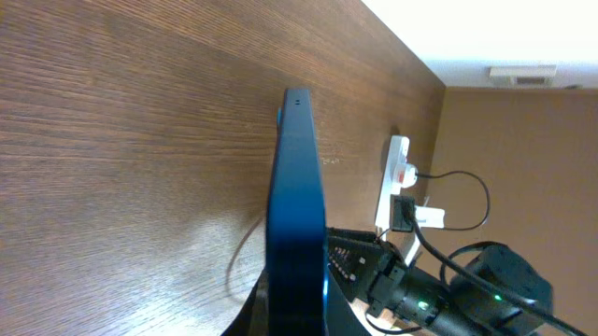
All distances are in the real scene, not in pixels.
Can you estimate how far the point at (96, 263) is from the point at (176, 78)?
~6.3 inches

How far is the point at (545, 80) away from the point at (555, 73)?
~0.9 inches

Report the depth value at the point at (545, 80).
~27.6 inches

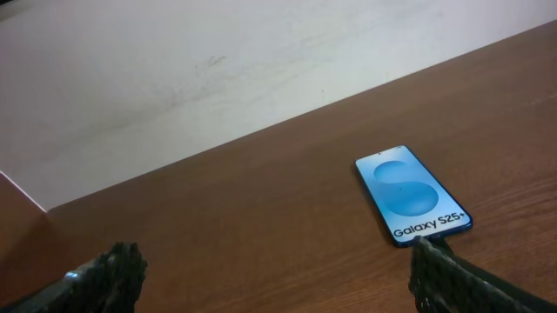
Can you estimate how far the point at (529, 26) is from the point at (499, 119)?
~15.0 inches

How far is the point at (59, 95) away from the point at (524, 243)?
~29.6 inches

Report the depth value at the point at (499, 119).
~15.2 inches

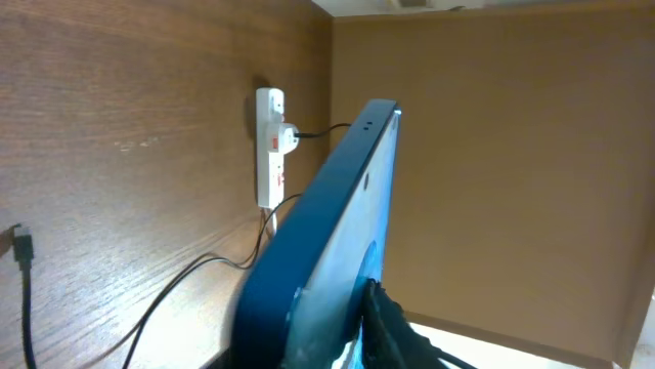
Can you estimate how far the point at (393, 223) is from the point at (187, 342)?
~25.2 inches

How far is the point at (609, 328) away from the point at (641, 171)?
~15.5 inches

Report the depth value at the point at (501, 207).
~32.9 inches

